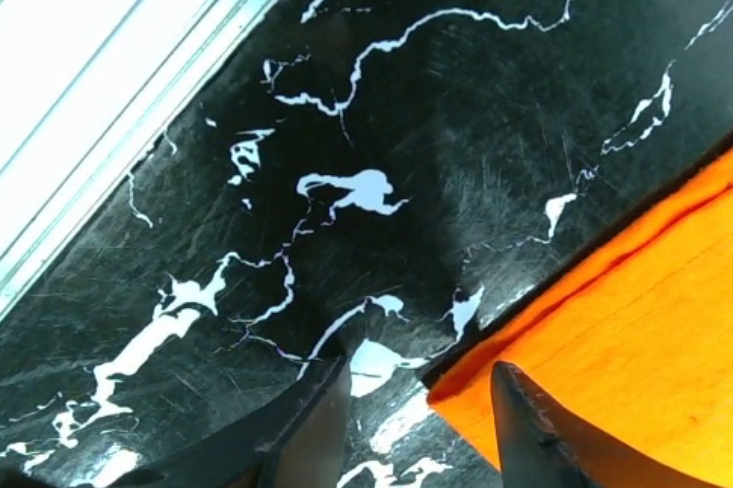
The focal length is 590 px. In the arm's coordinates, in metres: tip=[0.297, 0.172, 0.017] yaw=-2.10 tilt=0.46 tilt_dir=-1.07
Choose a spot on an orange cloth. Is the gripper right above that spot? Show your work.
Orange cloth: pixel (729, 337)
Going straight down, the gripper lands at: (409, 361)
Gap right in the image ≈ 0.096 m
Gap up in the image ≈ -0.004 m
Image right, in the arm's axes = (cos(yaw), sin(yaw)) = (cos(-2.10), sin(-2.10)) = (-0.505, -0.863)
Image up, in the arm's axes = (-sin(yaw), cos(yaw)) = (0.863, -0.505)
Move = gap right × image right + gap up × image up = 0.096 × (-0.505, -0.863) + (-0.004) × (0.863, -0.505) = (-0.052, -0.081) m
New position = tip + move = (0.297, 0.172) + (-0.052, -0.081) = (0.245, 0.091) m
Length of the move = √((-0.052)² + (-0.081)²) = 0.096 m
Lined up (within 0.02 m)? 0.096 ≥ 0.02, so no
